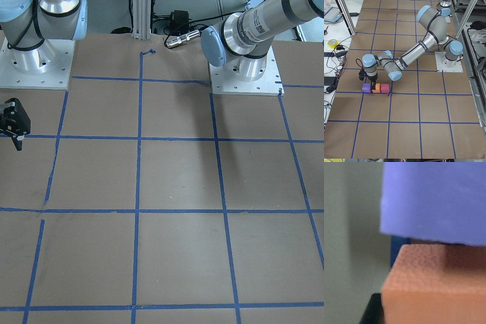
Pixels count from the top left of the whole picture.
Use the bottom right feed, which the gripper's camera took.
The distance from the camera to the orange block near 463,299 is one hundred twelve millimetres.
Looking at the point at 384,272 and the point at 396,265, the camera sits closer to the point at 396,265.
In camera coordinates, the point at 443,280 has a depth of one hundred nineteen millimetres.
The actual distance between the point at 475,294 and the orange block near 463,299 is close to four millimetres.
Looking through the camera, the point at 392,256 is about one hundred ninety-one millimetres away.
